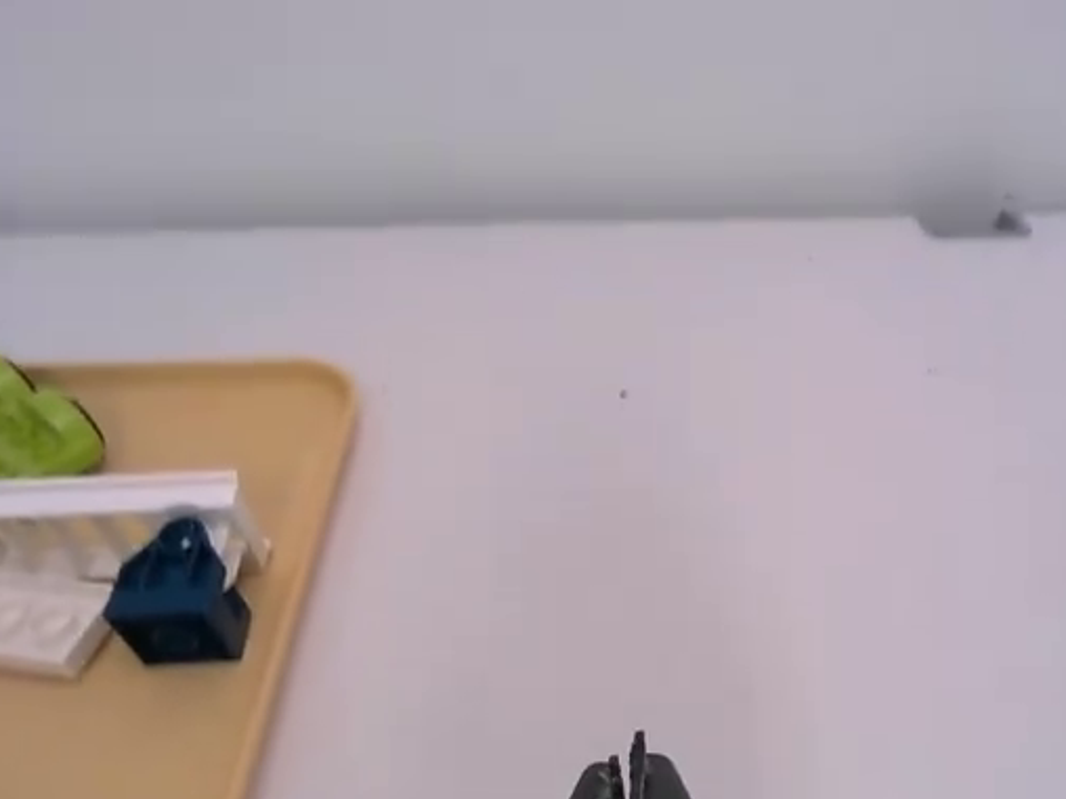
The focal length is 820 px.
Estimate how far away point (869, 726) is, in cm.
26.0
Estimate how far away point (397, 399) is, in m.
0.38
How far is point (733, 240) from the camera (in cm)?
49.0
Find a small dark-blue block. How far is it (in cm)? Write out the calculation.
Position in the image: (179, 598)
Endpoints: (142, 548), (203, 661)
Size in pixels = √((203 - 142)² + (661 - 548)²) = 128 px
True size ≈ 4.1 cm
Distance = focal length · true size / size in pixels = 820 · 4.1 / 128 = 26.3 cm
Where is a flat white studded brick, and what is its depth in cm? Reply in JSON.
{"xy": [5, 619], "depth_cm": 26.8}
